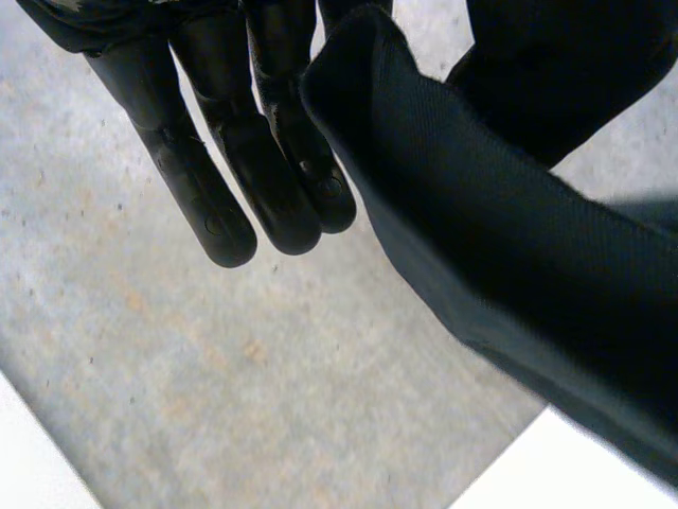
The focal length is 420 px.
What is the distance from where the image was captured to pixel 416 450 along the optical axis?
691mm

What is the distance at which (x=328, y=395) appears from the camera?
2.274 feet

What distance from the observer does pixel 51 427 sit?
2.143 ft

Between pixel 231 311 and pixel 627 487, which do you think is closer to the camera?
pixel 627 487

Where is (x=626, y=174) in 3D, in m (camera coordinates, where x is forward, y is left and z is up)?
(0.813, -0.566, 0.165)

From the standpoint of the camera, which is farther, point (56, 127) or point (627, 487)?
point (56, 127)

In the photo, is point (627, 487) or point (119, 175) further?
point (119, 175)

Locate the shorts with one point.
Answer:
(509, 244)

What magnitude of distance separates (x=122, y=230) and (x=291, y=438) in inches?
17.88

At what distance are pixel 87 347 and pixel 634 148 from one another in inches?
42.44

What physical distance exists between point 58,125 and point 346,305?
1.989 feet

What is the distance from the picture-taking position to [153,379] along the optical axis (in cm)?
67.7

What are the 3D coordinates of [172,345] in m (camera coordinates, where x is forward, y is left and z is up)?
(0.688, 0.279, -0.145)

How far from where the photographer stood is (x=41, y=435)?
0.64 meters

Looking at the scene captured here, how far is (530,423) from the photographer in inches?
28.14

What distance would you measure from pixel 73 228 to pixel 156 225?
14.0cm

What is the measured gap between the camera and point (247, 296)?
0.71 meters

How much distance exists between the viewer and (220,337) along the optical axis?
0.69 meters
